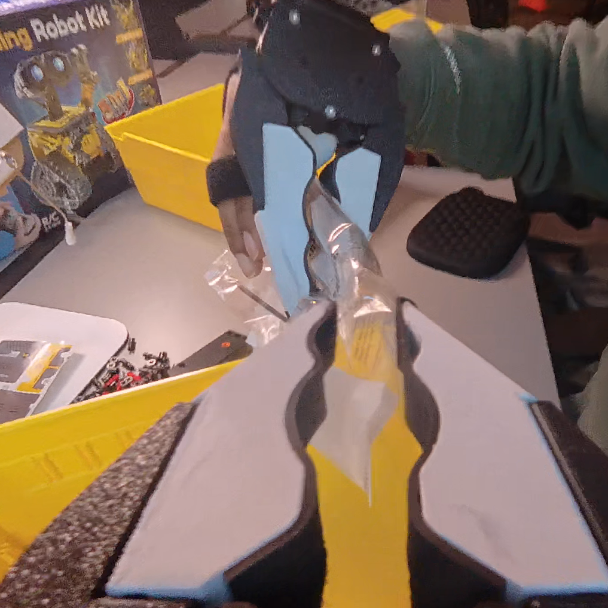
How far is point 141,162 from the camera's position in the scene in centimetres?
66.8

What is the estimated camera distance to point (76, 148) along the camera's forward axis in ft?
2.237

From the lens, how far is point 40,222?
0.668 m

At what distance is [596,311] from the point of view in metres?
0.568

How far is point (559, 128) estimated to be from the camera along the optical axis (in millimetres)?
397

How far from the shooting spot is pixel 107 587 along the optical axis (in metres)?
0.064

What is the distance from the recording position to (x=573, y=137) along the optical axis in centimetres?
39.4

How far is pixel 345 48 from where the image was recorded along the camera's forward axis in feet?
0.836

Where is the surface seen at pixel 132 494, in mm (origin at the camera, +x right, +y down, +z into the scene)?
(-26, 31, 78)

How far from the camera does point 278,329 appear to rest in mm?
265
